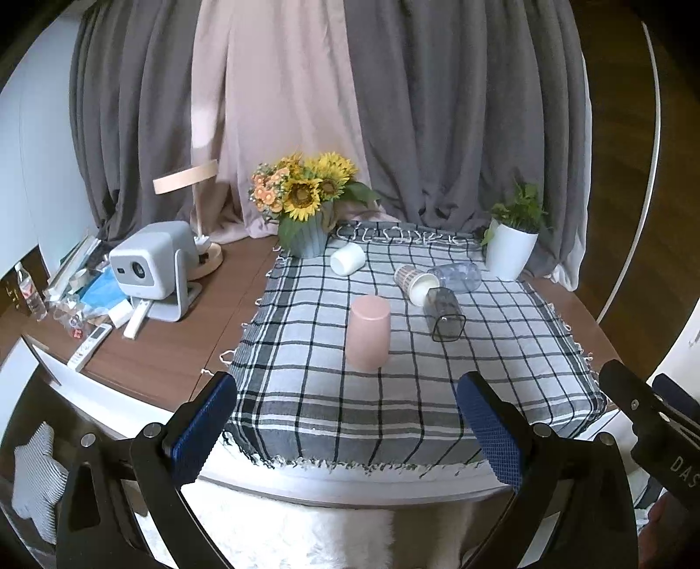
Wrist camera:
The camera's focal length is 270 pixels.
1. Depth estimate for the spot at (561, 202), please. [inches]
roughly 20.7 in
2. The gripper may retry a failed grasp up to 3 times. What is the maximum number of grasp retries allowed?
The gripper may retry a failed grasp up to 3 times.
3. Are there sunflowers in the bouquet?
Yes, the bouquet includes yellow sunflowers.
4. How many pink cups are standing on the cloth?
Just one.
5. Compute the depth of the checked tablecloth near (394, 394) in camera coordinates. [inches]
roughly 15.3 in
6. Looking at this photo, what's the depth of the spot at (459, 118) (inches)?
roughly 22.3 in
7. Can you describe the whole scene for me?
A wooden surface in front of grey and pale pink curtains is partly covered by a fringed black-and-white cloth holding several cups, a vase of flowers and a potted plant. To the left are a white projector-like device, a lamp and some clutter. Dark gripper fingers with blue pads reach in from the bottom of the view.
